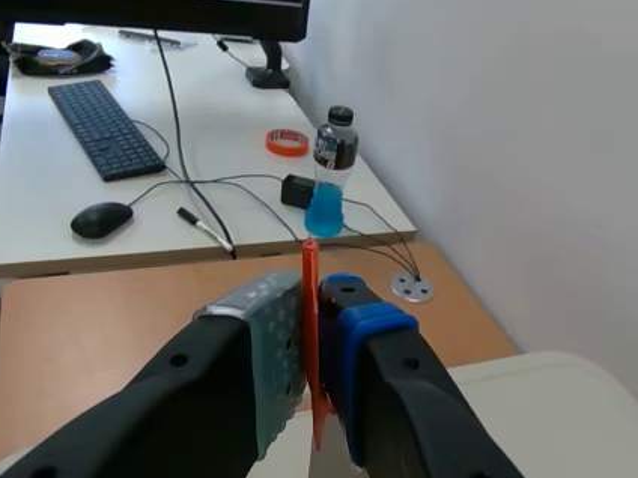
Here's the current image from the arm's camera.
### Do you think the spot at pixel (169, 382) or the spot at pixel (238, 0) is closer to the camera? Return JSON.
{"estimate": "spot at pixel (169, 382)"}

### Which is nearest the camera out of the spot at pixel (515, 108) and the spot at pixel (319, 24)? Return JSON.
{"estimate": "spot at pixel (515, 108)"}

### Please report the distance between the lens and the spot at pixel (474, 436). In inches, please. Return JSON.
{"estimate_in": 2.7}

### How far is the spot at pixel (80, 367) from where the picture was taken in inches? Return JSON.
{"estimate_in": 29.5}

